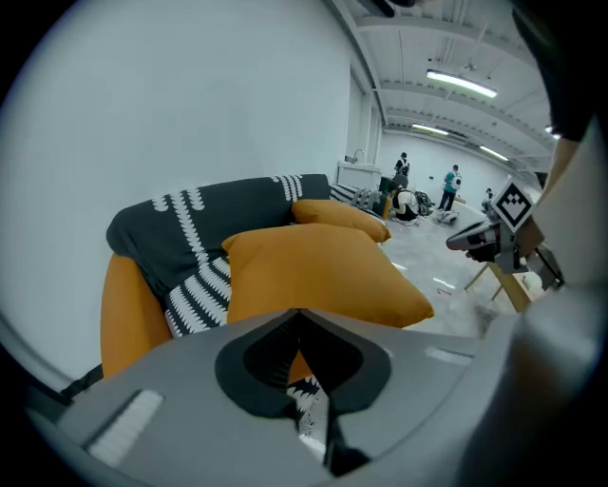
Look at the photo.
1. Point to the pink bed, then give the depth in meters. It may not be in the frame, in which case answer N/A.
N/A
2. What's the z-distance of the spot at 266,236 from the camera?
0.342 m
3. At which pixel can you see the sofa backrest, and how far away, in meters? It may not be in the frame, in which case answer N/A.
210,224, 0.523 m
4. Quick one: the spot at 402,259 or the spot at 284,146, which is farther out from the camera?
the spot at 402,259
